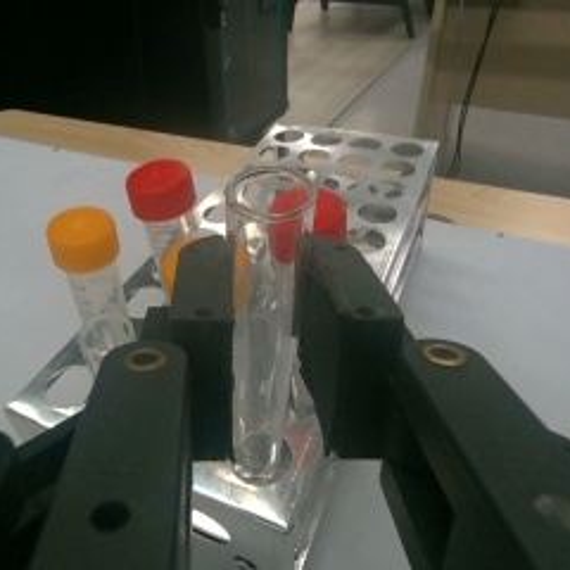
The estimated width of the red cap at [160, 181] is 2.0 cm.
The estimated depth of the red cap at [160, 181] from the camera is 15.7 cm.
